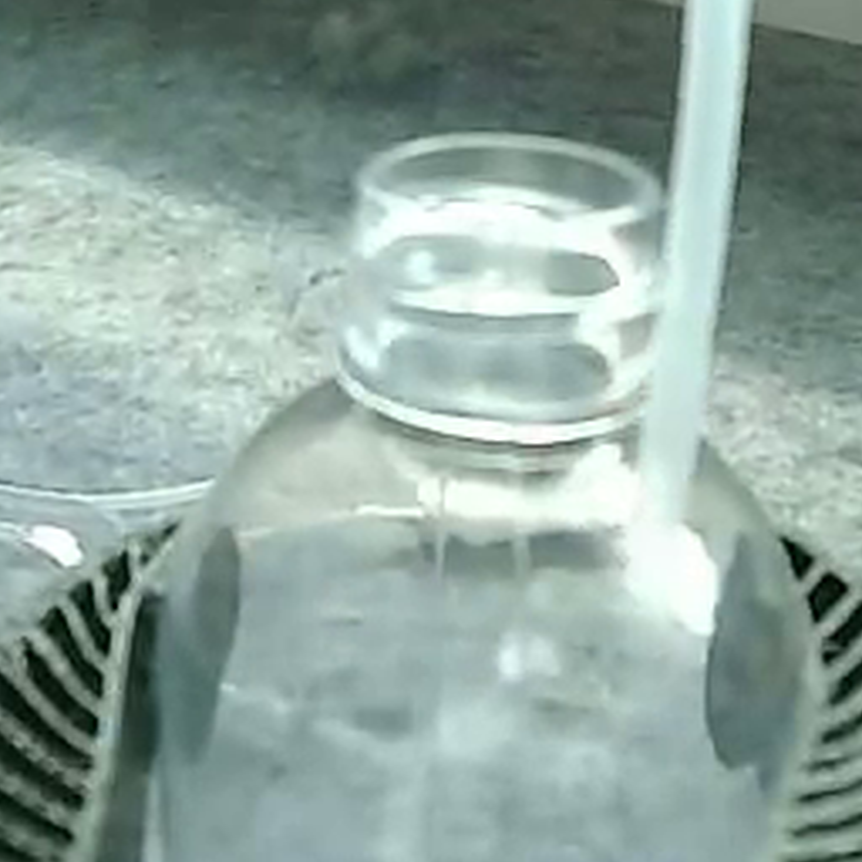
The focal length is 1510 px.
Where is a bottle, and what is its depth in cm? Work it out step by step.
Position in the image: (486, 712)
Endpoints: (163, 601), (799, 601)
Apparent span = 799 - 163 = 636 px
Actual span ≈ 4.4 cm
Depth = focal length * actual span / apparent span = 1510 * 4.4 / 636 = 10.4 cm
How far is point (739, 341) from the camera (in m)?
0.347
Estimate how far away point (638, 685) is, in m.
0.100
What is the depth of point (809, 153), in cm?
41.5
